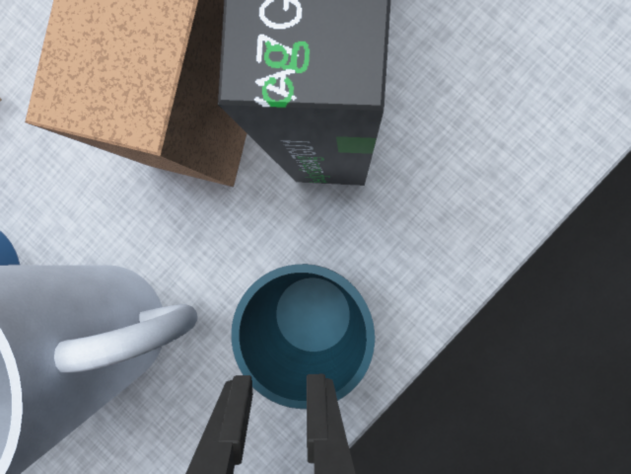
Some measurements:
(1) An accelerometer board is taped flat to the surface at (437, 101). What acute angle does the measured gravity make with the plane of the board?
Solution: around 90 deg
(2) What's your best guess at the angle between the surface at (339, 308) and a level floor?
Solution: around 0 deg
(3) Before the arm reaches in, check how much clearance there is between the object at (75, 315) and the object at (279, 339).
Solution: around 1.5 cm
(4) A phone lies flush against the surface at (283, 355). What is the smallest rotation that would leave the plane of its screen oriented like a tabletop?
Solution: around 79 deg
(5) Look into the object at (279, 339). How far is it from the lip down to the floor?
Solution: around 4.4 cm
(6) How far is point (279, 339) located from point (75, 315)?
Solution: around 8.7 cm
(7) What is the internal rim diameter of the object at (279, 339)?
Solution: around 4.8 cm
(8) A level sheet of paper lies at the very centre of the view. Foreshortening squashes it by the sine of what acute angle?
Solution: around 85 deg
